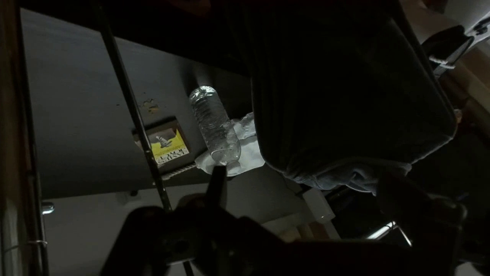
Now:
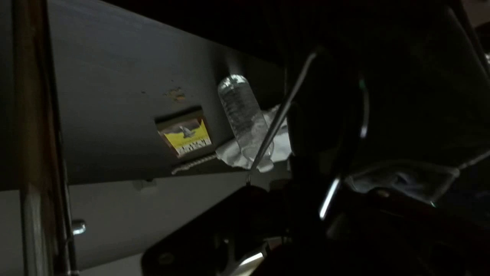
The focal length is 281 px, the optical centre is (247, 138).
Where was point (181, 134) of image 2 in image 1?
[158, 144]
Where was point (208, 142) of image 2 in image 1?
[186, 152]
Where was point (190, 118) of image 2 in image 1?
[166, 128]
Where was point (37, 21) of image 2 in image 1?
[13, 42]
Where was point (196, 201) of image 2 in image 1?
hidden
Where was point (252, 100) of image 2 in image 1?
[220, 108]
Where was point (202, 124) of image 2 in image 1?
[177, 133]
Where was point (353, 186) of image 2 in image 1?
[317, 184]
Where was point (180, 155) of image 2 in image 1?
[159, 165]
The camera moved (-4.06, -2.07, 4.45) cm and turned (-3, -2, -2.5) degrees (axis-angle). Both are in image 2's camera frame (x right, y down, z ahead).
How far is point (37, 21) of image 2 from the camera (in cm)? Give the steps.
In image 1: (13, 42)
Lens distortion: small
Without the rotation = (13, 42) rotated by (3, 2, 2.5) degrees = (29, 18)
Shift in x = 29 - 37 = -8 px, too small to triangulate
Depth ≈ 22.1 cm
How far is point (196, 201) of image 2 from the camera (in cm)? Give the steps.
In image 1: hidden, so can't triangulate
Depth ≈ 128.8 cm
